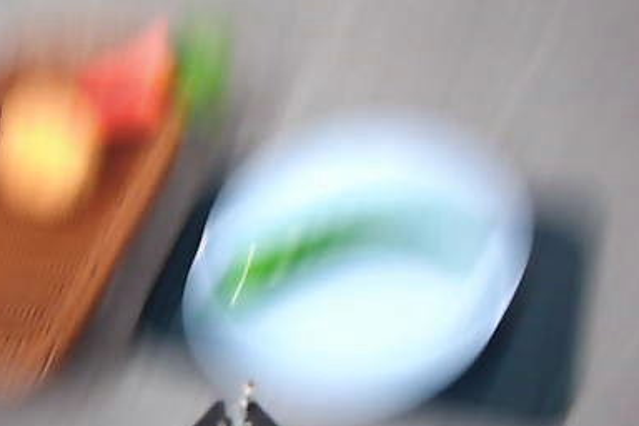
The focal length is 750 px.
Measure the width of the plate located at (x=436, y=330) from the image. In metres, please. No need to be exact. 0.19 metres
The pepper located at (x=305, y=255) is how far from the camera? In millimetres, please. 484 millimetres
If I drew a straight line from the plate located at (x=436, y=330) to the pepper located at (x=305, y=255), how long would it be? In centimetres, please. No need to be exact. 10 centimetres
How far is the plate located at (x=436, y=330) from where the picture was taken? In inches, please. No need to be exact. 17 inches
